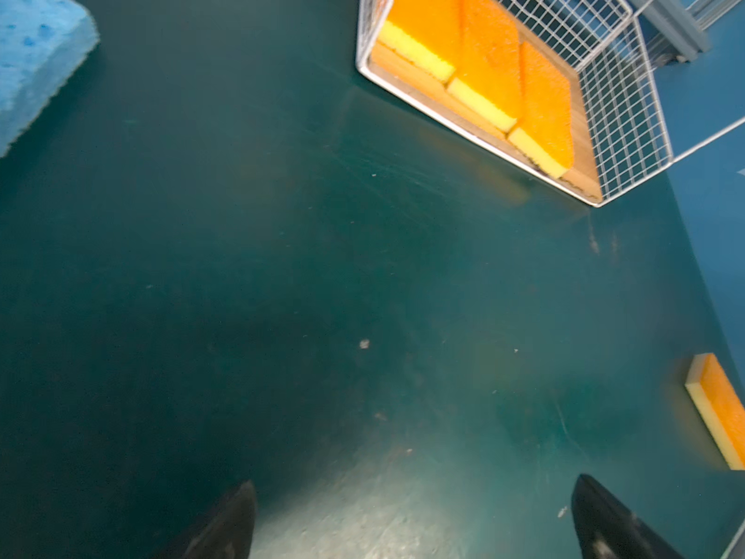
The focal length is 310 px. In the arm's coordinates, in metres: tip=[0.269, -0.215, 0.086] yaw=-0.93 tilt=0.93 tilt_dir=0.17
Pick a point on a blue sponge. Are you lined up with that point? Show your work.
Blue sponge: pixel (51, 26)
Spot straight below the gripper: (336, 448)
Gap right in the image ≈ -0.134 m
Gap up in the image ≈ 0.152 m
Image right, in the arm's axes = (cos(yaw), sin(yaw)) = (cos(-0.93), sin(-0.93)) = (0.598, -0.802)
Image up, in the arm's axes = (-sin(yaw), cos(yaw)) = (0.802, 0.598)
Move = gap right × image right + gap up × image up = -0.134 × (0.598, -0.802) + 0.152 × (0.802, 0.598) = (0.042, 0.198) m
New position = tip + move = (0.269, -0.215) + (0.042, 0.198) = (0.311, -0.017) m
Distance to move = √(0.042² + 0.198²) = 0.202 m
Lined up (within 0.02 m)? 0.202 ≥ 0.02, so no
